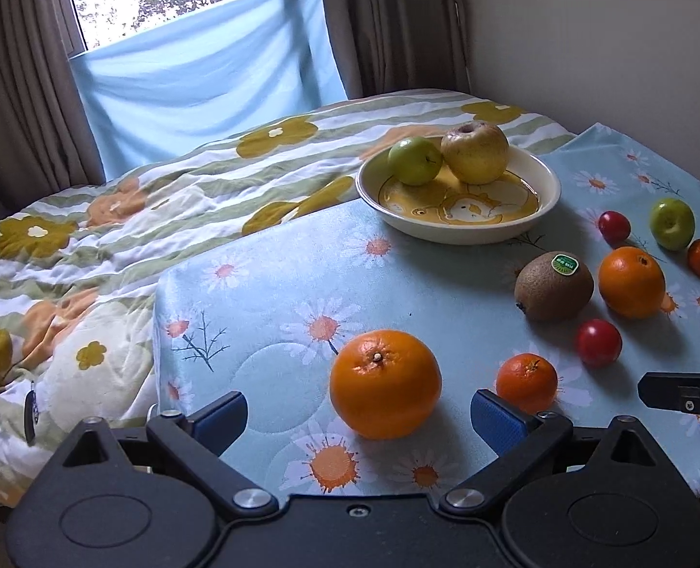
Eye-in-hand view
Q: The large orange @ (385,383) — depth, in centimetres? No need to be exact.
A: 17 centimetres
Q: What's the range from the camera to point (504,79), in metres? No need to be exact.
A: 1.19 metres
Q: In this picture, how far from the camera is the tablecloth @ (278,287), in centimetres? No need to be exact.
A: 30 centimetres
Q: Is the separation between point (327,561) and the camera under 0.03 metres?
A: No
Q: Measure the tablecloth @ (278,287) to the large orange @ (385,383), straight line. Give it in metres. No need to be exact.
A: 0.16 metres
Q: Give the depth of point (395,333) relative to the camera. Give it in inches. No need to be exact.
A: 8 inches
